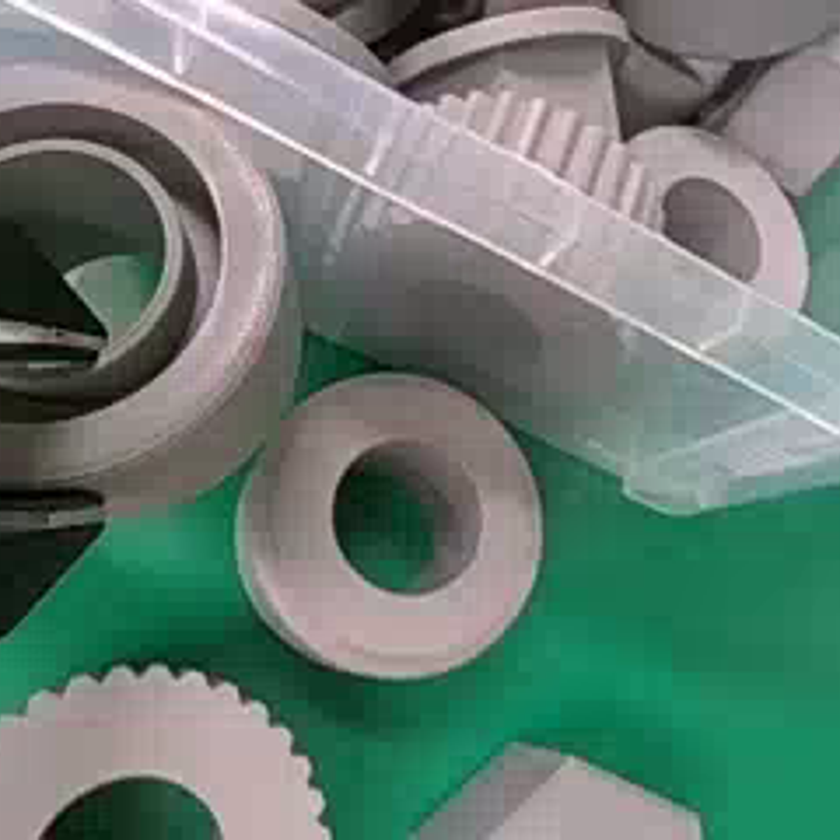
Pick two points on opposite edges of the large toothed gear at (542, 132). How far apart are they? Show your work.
Physical span ~ 6.4 cm
Edges: (475, 96), (656, 194)
Apparent span = sqrt((656 - 475)**2 + (194 - 96)**2) = 206 px
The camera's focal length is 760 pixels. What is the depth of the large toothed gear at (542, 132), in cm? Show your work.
Depth = focal length * physical span / apparent span = 760 * 6.4 / 206 = 23.6 cm
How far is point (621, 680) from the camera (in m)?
0.299
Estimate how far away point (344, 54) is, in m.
0.221
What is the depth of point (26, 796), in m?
0.187
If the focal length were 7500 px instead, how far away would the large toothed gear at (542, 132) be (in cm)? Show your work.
Depth = focal length * physical span / apparent span = 7500 * 6.4 / 206 = 233.0 cm
